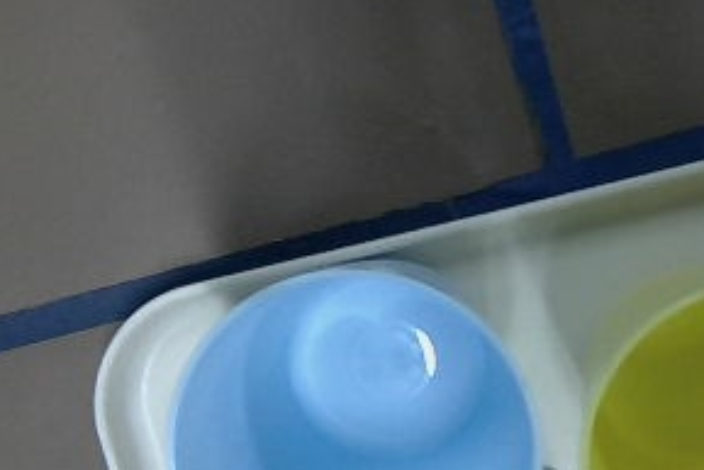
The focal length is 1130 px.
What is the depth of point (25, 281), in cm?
31.0
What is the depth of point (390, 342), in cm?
30.3
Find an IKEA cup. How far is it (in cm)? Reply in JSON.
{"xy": [352, 427], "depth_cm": 30.4}
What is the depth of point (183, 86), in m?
0.305
